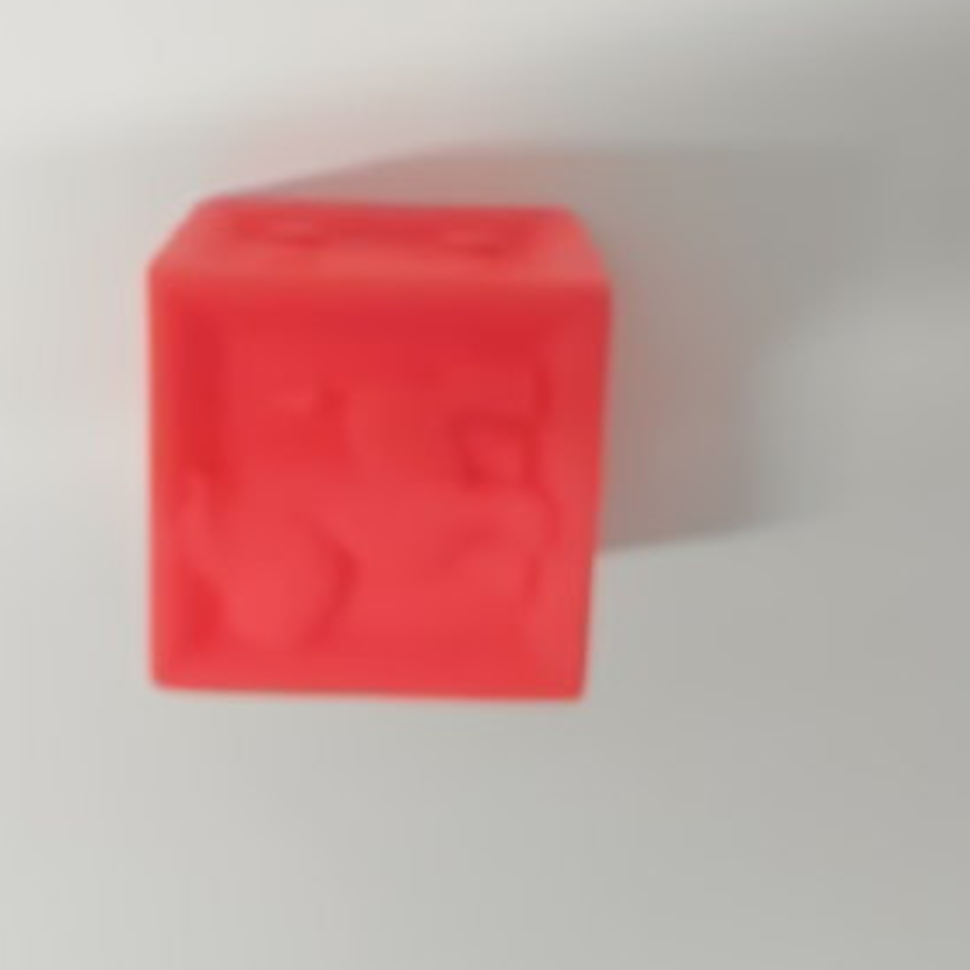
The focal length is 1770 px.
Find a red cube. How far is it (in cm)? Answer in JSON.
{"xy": [379, 376], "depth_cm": 20.5}
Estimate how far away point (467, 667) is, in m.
0.21
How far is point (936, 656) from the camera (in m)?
0.27
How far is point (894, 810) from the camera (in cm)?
27.6
